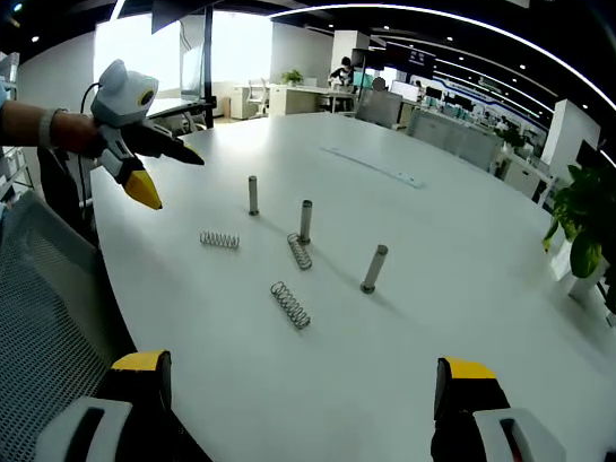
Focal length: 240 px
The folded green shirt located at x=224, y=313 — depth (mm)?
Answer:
I don't see the folded green shirt anywhere in the frame.
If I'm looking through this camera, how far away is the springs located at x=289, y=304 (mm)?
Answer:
227mm
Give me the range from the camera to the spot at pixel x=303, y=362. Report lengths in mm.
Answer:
184mm
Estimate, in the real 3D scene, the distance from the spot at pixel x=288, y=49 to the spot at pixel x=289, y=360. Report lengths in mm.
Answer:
5714mm
